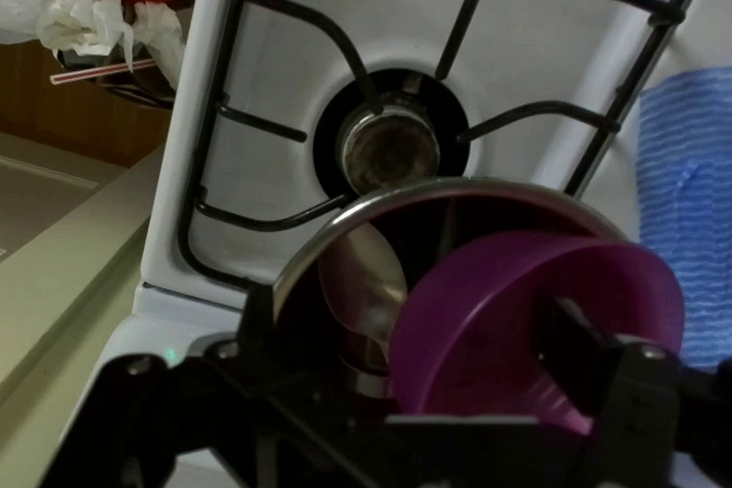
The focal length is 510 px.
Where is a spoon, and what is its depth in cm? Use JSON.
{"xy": [360, 270], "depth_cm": 24.0}
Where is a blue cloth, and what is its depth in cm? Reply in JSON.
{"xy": [689, 170], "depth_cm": 29.8}
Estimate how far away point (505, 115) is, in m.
0.269
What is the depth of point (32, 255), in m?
0.534
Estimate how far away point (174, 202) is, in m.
0.319
